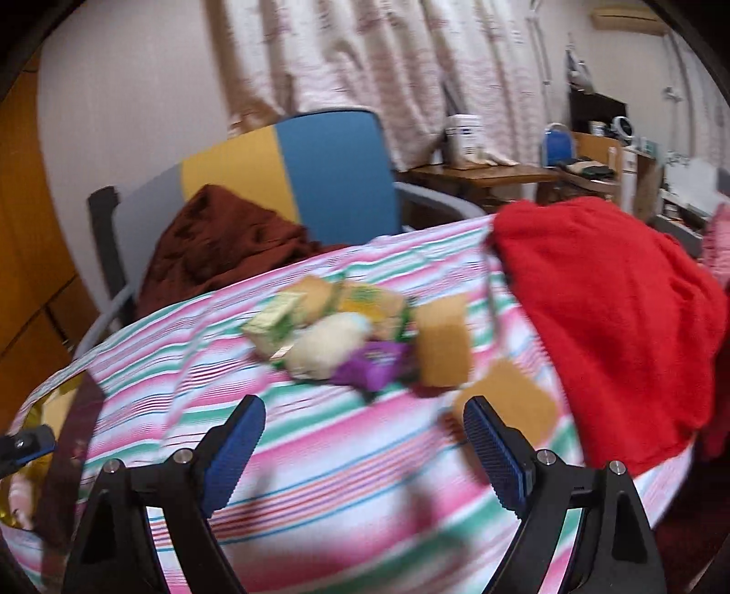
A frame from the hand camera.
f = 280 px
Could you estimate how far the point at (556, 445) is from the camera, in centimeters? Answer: Roughly 14.1cm
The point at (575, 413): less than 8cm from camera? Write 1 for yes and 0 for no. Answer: 0
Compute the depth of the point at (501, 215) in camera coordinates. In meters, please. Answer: Roughly 0.374m
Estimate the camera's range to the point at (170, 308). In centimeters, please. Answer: Roughly 45.3cm
